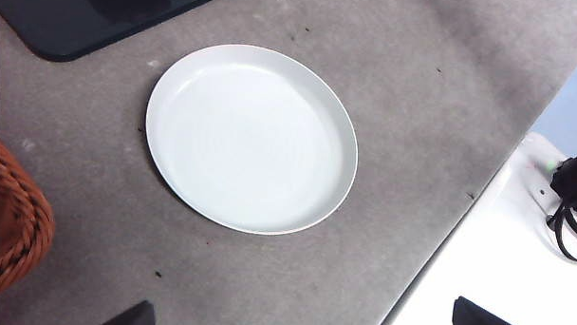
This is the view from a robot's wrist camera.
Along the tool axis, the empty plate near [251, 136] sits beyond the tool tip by 28.1 cm.
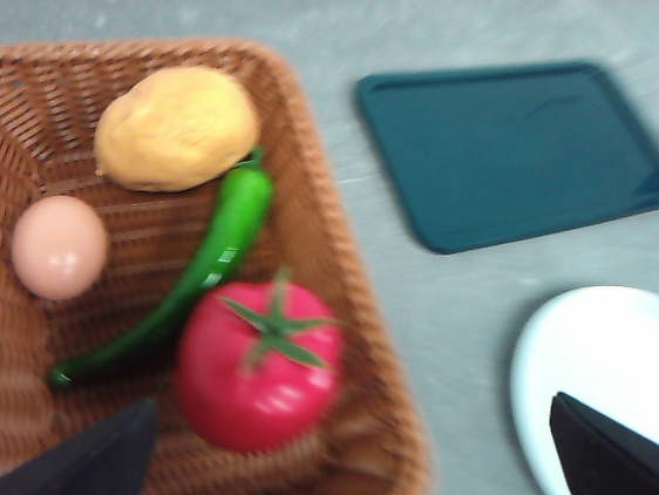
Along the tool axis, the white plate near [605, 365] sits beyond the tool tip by 21.9 cm.
